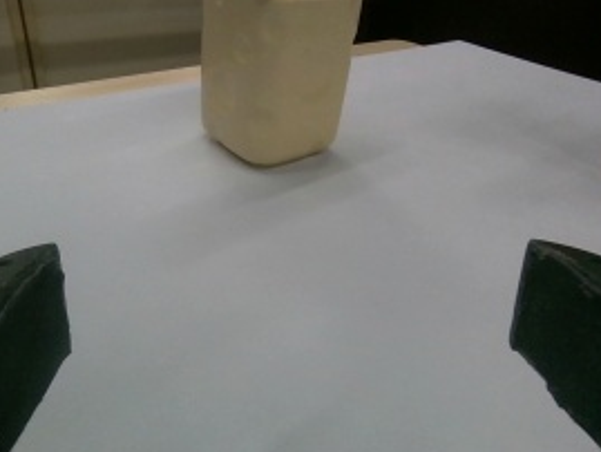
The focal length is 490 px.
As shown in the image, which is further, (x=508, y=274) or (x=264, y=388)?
(x=508, y=274)

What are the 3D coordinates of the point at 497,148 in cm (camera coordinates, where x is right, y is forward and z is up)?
(15.5, 40.8, 6.1)

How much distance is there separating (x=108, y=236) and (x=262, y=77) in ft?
0.426

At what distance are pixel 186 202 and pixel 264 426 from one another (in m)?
0.152

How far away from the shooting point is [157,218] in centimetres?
26.7

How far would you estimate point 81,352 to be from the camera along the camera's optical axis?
18.4 cm

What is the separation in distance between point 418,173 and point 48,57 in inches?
53.13

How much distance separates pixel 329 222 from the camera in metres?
0.287

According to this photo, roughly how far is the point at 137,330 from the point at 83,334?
2.2 cm

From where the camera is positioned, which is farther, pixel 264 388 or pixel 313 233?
pixel 313 233

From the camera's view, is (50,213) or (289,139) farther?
(289,139)

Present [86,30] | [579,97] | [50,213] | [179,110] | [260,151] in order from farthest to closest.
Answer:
[86,30] > [579,97] > [179,110] > [260,151] > [50,213]

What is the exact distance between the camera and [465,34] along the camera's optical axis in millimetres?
1307

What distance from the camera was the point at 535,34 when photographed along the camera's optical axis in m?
1.176

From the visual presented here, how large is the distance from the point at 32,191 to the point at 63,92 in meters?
0.225

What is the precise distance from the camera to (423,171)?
1.177ft

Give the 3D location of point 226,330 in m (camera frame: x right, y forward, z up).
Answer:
(-0.032, 0.206, -0.045)

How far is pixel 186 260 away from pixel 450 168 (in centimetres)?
21.6

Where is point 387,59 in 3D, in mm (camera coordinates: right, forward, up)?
(102, 597, 199)

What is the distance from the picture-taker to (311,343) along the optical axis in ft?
0.681

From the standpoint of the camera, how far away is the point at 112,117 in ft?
1.215

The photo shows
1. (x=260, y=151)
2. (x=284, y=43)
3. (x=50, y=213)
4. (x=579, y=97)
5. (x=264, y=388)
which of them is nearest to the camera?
(x=264, y=388)

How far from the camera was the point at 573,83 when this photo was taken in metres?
0.589
